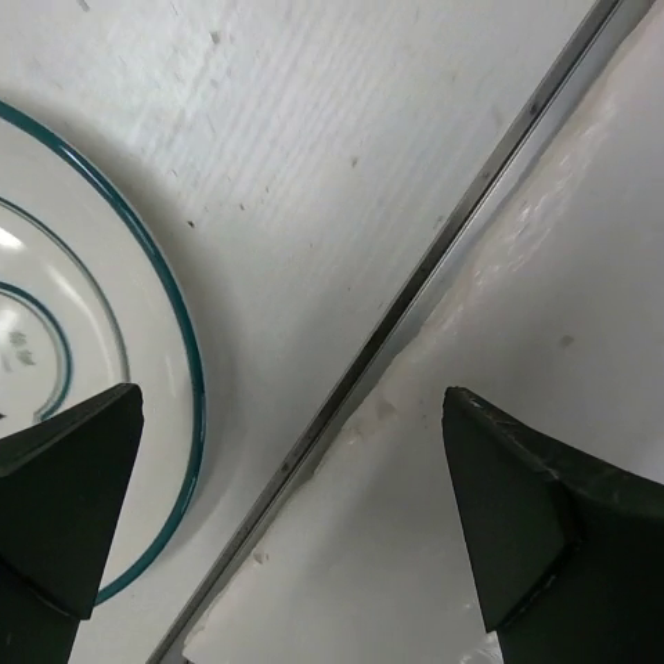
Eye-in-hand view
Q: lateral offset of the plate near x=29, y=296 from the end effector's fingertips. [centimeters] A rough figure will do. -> left 9
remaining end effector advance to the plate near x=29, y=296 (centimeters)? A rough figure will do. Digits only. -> 5
